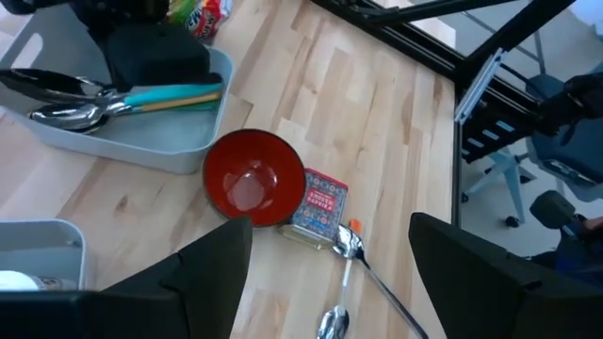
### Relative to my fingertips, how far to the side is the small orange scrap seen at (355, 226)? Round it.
6 cm to the right.

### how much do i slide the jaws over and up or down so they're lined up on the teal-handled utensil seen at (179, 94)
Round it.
16 cm to the left and 2 cm up.

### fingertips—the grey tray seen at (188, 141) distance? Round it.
Approximately 32 cm.

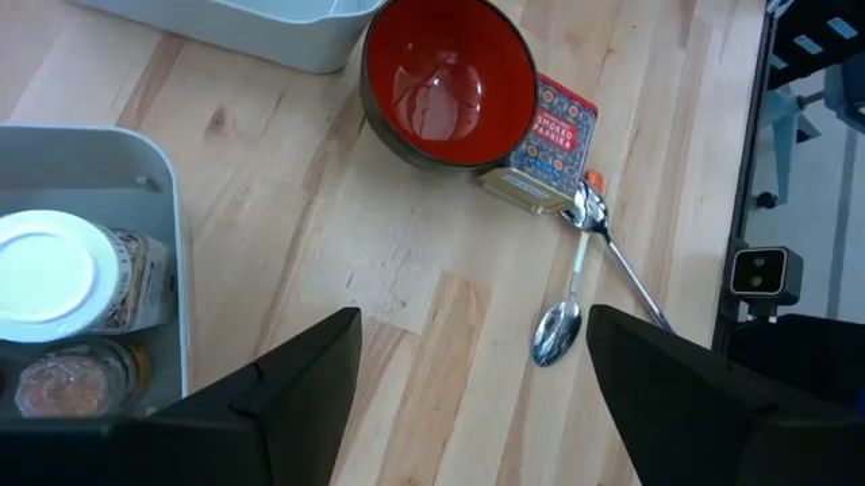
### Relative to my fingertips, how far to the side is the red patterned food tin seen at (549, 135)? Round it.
7 cm to the right.

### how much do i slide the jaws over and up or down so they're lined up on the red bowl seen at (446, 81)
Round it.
0 cm to the left and 6 cm up.

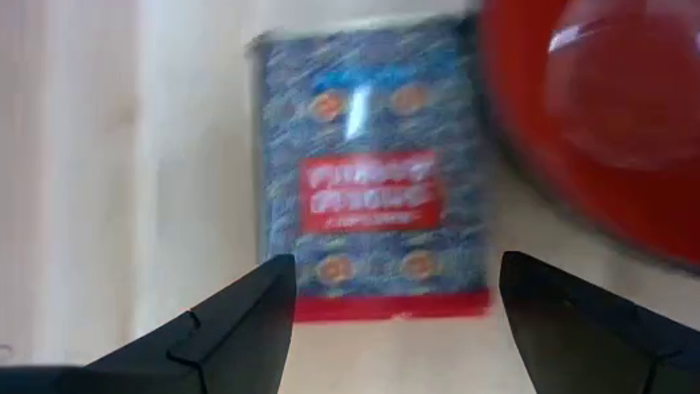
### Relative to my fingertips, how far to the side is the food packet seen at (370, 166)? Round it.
1 cm to the left.

